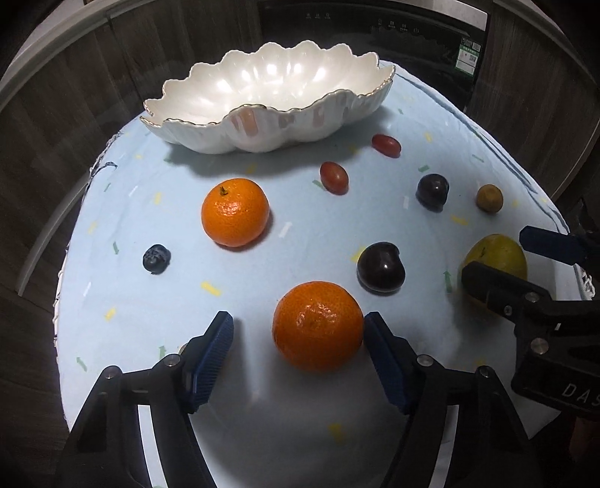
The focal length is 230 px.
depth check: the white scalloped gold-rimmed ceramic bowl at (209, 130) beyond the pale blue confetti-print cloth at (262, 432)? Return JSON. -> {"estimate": true}
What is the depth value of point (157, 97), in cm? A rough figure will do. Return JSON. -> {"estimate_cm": 39}
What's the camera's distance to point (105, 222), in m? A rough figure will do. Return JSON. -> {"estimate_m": 0.18}
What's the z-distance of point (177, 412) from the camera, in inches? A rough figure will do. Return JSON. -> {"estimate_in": 2}
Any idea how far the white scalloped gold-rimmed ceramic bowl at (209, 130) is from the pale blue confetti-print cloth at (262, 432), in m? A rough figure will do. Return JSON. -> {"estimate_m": 0.20}
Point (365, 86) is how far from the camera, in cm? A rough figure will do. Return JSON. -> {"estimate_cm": 21}
